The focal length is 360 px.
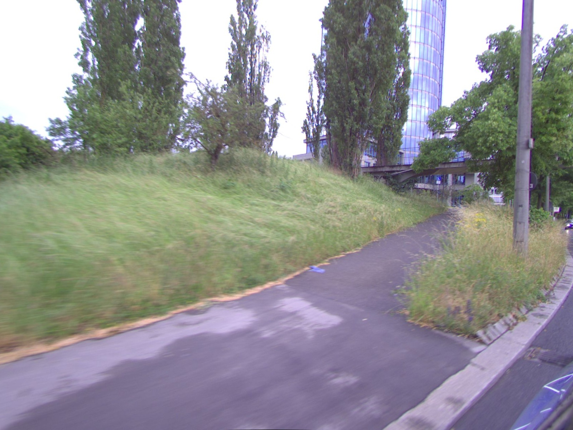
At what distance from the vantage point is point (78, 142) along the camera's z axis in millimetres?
14962

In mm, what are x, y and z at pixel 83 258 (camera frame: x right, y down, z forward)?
(-2716, 555, 4632)

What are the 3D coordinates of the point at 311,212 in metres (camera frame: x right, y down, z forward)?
(0.75, -0.09, 11.07)

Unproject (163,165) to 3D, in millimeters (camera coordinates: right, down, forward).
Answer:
(-5073, -1945, 14394)

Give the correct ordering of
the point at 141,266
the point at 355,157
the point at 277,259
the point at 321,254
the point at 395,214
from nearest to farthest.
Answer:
1. the point at 141,266
2. the point at 277,259
3. the point at 321,254
4. the point at 395,214
5. the point at 355,157

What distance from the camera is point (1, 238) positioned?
503 centimetres

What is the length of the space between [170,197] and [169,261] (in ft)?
16.1

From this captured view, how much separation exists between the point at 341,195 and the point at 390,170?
13290 mm

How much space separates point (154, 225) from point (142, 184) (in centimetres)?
395

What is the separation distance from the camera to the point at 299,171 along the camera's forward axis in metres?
17.0

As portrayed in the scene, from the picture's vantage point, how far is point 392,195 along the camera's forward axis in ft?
70.4

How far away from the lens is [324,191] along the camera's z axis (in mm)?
15177

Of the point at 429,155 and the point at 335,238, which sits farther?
the point at 429,155

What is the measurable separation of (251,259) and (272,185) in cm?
626

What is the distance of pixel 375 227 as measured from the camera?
12476 millimetres

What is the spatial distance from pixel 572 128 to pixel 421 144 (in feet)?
22.3

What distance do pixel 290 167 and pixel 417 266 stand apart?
1109cm

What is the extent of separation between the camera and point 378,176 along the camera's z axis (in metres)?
27.5

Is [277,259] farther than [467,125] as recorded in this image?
No

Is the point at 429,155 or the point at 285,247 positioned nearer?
the point at 285,247

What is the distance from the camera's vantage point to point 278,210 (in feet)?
32.8

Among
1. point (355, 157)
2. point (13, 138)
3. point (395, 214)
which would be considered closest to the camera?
point (395, 214)

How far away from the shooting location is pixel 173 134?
40.5 feet
